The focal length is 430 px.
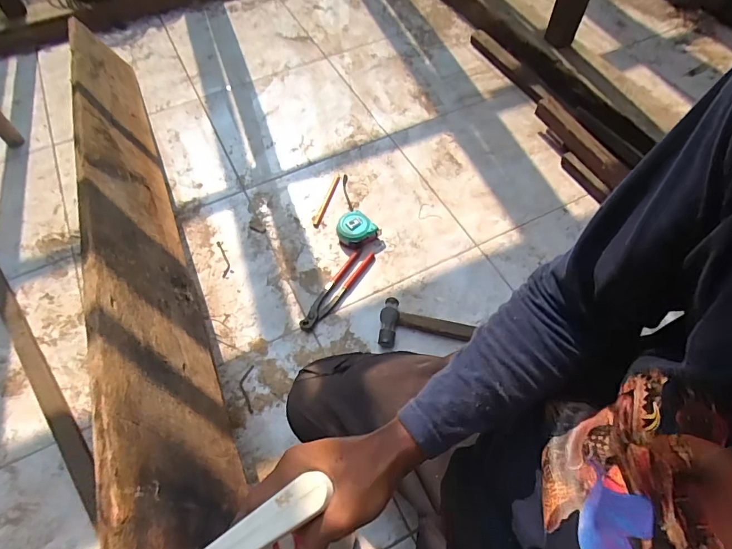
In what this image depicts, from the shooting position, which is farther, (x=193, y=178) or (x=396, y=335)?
(x=193, y=178)

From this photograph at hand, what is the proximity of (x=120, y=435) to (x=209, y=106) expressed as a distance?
1.066 meters

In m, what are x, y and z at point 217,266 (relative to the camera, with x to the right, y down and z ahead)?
(-0.322, -0.018, 0.928)

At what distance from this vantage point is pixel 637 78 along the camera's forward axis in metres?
1.233

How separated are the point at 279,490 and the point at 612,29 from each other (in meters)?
1.715

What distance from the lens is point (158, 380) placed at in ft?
1.734

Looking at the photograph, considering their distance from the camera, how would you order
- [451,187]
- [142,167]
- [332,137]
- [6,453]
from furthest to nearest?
1. [332,137]
2. [451,187]
3. [142,167]
4. [6,453]

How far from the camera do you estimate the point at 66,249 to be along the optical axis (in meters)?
0.970

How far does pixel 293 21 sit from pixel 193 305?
1226 millimetres

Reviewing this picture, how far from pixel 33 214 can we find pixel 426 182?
3.120ft

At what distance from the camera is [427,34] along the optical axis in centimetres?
141.9

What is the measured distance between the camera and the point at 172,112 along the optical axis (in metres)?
1.207

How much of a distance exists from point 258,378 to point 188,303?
197 millimetres

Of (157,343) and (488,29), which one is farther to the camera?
(488,29)

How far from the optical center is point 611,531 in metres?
0.292

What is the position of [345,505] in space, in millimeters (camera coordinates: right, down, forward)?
(-15, 165, 305)

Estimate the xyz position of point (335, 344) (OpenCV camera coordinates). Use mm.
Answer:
(-59, 135, 825)

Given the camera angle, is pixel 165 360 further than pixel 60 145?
No

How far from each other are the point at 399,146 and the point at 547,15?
893 mm

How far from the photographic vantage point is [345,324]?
0.845 m

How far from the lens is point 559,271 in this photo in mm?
344

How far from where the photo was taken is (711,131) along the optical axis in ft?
0.785

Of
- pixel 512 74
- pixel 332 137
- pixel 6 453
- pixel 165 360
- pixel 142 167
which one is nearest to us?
pixel 165 360
